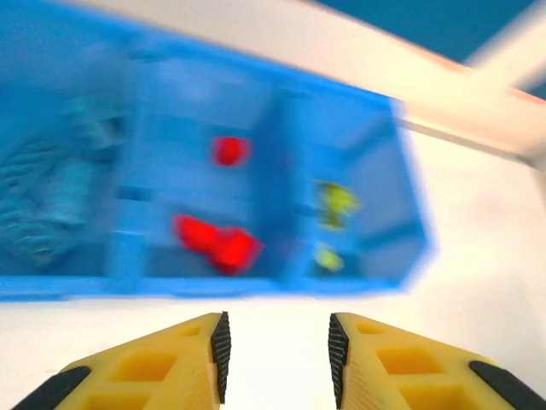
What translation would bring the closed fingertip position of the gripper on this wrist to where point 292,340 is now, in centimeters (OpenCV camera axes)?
(1.9, 11.7, 28.1)

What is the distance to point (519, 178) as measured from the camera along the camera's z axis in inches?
28.42

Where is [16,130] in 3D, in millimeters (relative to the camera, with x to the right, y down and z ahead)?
(-256, -74, 331)

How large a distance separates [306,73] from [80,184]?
0.869 feet

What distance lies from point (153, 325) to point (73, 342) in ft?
0.22

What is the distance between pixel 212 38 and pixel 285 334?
393 millimetres

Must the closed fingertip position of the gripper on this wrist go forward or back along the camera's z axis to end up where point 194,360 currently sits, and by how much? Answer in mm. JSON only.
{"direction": "back", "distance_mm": 28}

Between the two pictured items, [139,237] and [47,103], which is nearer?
[139,237]

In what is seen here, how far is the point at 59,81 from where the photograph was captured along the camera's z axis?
34.6cm

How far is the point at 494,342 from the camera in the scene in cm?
50.6

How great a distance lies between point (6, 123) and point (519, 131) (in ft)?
2.82

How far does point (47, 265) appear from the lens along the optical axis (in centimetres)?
30.1

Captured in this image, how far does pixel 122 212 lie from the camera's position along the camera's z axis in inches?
9.51

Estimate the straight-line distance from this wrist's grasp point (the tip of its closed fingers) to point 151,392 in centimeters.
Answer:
4.2

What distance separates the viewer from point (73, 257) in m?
0.31

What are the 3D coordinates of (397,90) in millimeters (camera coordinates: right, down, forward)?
(209, -193, 564)

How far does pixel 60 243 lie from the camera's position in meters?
0.31

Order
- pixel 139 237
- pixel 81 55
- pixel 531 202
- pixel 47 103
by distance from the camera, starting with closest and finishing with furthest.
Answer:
pixel 139 237, pixel 81 55, pixel 47 103, pixel 531 202

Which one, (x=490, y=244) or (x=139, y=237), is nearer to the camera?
(x=139, y=237)

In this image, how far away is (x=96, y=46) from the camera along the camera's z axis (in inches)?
12.21

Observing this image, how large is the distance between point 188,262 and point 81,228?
108 millimetres

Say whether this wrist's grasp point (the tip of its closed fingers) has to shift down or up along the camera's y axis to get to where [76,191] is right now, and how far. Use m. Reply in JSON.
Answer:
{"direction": "up", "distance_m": 0.047}

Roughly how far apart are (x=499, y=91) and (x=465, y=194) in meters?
0.18

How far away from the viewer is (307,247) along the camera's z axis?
301 mm

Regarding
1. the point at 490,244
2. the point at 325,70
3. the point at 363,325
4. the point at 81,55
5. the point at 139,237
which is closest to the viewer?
the point at 363,325

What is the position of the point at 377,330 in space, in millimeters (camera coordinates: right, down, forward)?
(25, 30, 79)

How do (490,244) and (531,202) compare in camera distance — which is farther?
(531,202)
